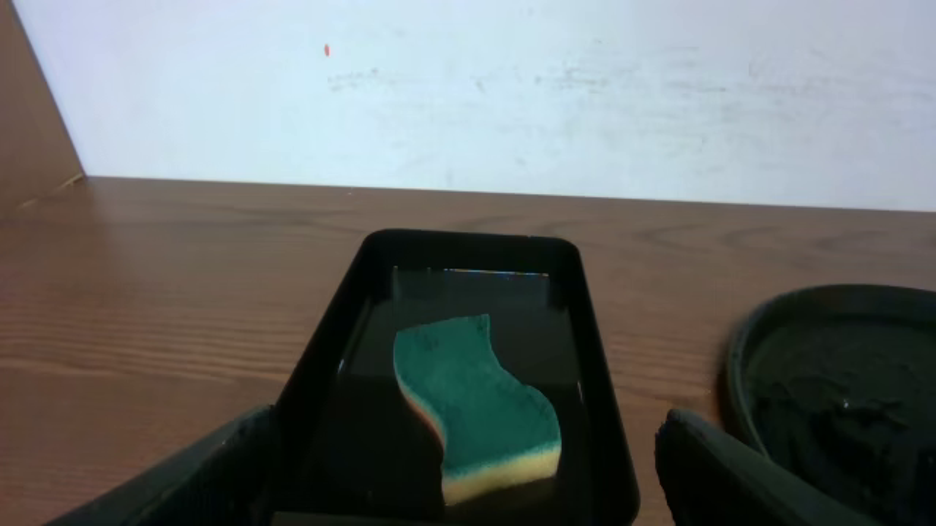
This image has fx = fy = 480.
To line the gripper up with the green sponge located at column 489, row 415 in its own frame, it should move 1 cm right and 12 cm down.
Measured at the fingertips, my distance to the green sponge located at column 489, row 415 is 18 cm.
